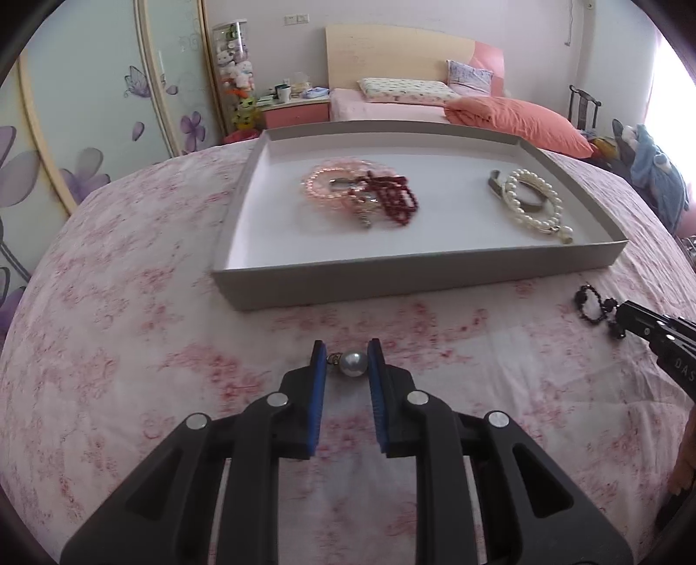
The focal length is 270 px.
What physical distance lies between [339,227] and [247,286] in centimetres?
8.4

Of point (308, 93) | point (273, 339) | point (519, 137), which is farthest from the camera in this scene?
point (308, 93)

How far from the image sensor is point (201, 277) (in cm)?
16.3

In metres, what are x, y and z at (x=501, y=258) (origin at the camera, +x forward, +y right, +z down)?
(0.129, 0.085, -0.014)

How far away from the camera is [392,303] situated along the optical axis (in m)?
0.147

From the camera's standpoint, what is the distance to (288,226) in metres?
0.189

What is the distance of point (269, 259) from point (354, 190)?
78 millimetres

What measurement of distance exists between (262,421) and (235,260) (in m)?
0.109

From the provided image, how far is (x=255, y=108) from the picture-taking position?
1.528 m

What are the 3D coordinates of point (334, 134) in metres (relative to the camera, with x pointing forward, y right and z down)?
(0.257, -0.013, -0.162)

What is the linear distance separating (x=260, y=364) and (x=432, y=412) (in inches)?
3.54

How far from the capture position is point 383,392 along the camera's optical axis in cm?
7.9

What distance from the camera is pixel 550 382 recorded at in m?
0.110

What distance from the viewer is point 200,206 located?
0.217 meters

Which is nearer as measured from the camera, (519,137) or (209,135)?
(519,137)

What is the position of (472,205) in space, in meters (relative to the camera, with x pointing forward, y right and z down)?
(0.204, 0.107, -0.067)

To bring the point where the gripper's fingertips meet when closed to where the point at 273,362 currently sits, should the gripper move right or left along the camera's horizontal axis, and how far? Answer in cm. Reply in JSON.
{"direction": "left", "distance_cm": 3.7}

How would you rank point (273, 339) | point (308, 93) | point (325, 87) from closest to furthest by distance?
point (273, 339), point (308, 93), point (325, 87)

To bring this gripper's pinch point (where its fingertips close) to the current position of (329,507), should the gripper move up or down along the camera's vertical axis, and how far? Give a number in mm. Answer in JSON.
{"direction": "down", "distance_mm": 60}

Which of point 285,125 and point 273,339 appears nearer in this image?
point 273,339

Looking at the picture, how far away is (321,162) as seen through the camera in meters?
0.249

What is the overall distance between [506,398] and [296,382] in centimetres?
10.4

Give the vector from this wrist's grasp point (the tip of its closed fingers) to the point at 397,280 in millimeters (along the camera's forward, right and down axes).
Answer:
(6, 26, -36)

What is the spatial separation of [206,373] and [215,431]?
7.0cm

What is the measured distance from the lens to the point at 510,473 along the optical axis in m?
0.041

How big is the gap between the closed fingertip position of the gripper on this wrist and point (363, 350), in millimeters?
8

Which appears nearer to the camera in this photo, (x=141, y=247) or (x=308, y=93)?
(x=141, y=247)
